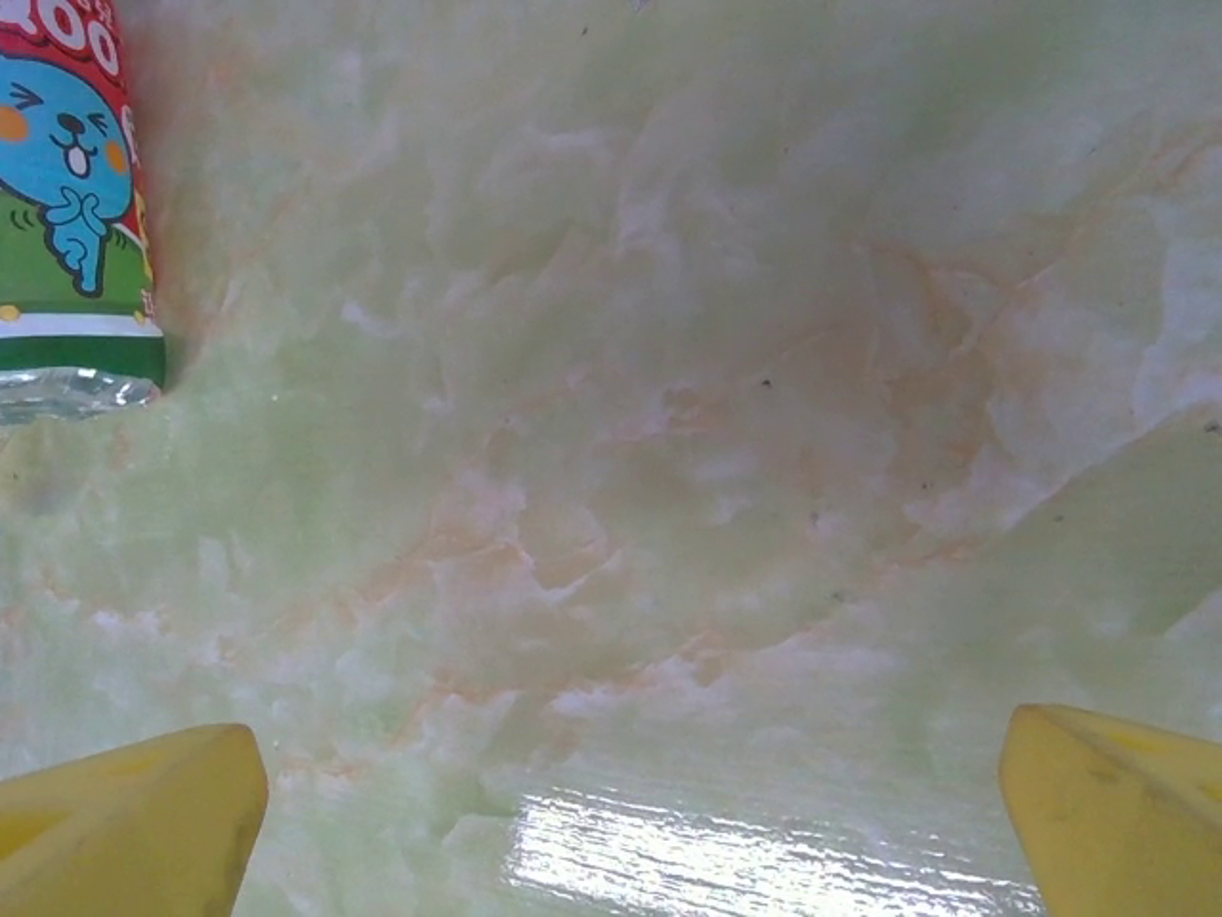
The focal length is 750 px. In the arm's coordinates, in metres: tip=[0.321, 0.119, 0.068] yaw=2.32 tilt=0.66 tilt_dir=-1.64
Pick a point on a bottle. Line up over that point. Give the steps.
Bottle: pixel (83, 344)
Spot straight below the gripper: (765, 656)
Gap right in the picture: about -0.160 m
Gap up in the picture: about 0.071 m
Picture right, in the arm's axes = (cos(yaw), sin(yaw)) = (cos(2.32), sin(2.32)) = (-0.681, 0.732)
Picture up, in the arm's axes = (-sin(yaw), cos(yaw)) = (-0.732, -0.681)
Move = gap right * picture right + gap up * picture up = -0.160 * (-0.681, 0.732) + 0.071 * (-0.732, -0.681) = (0.057, -0.165) m
Goal = tip + move = (0.321, 0.119) + (0.057, -0.165) = (0.378, -0.046) m
Distance to move = sqrt(0.057^2 + (-0.165)^2) = 0.175 m
Lined up already (within 0.02 m)? 0.175 >= 0.02, so no
